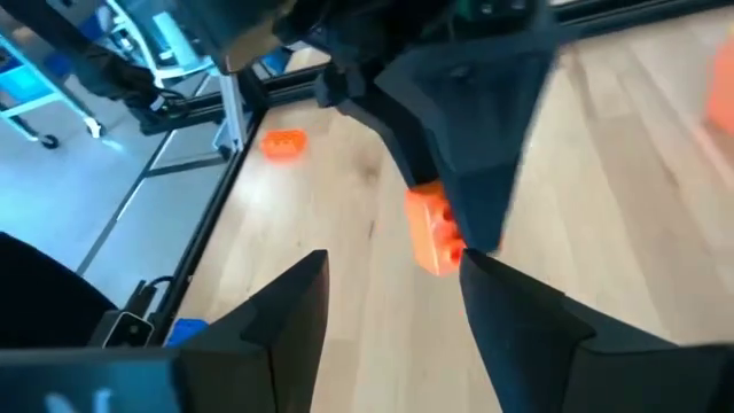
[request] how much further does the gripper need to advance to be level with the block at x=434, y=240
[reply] 1.6 inches
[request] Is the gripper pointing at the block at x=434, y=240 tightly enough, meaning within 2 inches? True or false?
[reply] true
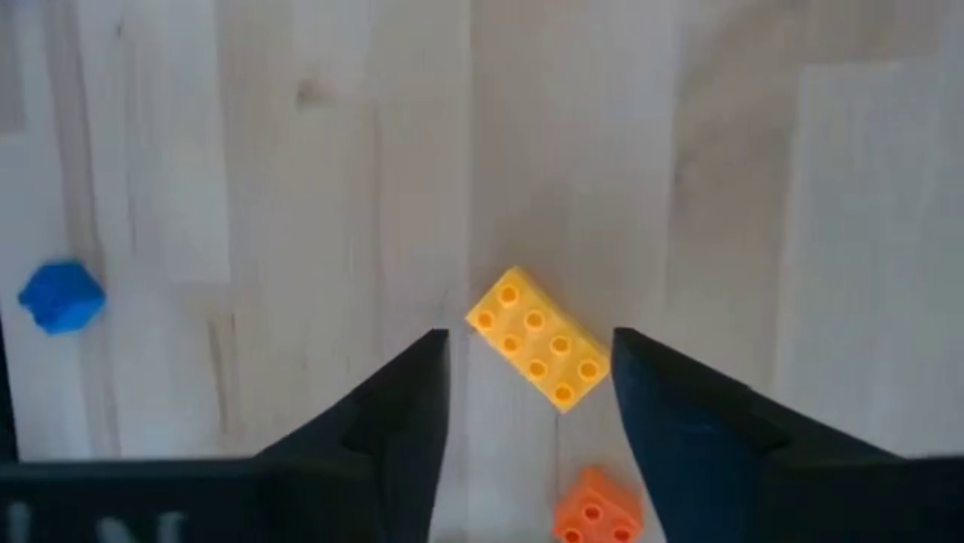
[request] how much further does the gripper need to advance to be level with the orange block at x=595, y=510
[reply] 3.3 inches
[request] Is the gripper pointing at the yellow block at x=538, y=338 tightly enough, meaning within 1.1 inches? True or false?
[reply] false
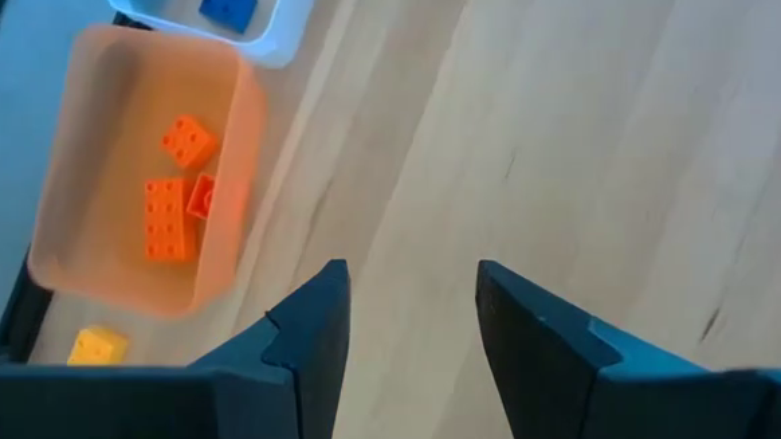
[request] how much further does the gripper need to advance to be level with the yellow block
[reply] 7.7 inches
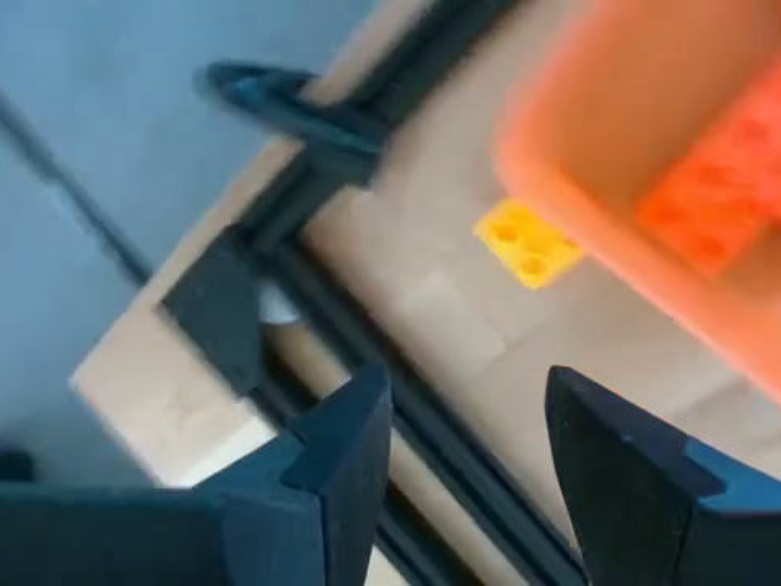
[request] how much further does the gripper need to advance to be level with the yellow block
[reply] 3.7 inches
